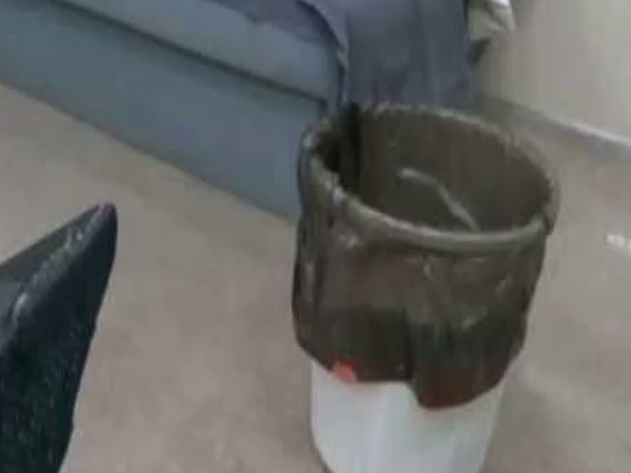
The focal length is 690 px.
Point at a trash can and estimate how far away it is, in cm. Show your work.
Location: (400, 358)
Edges: (293, 302), (526, 314)
Size in the image = √((526 − 293)² + (314 − 302)²) = 233 px
Actual size ≈ 20.8 cm
Distance from the camera = focal length × actual size / size in the image = 690 × 20.8 / 233 = 61.6 cm
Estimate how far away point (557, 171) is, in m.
1.32
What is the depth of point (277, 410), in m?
0.73
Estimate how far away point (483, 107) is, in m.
1.54
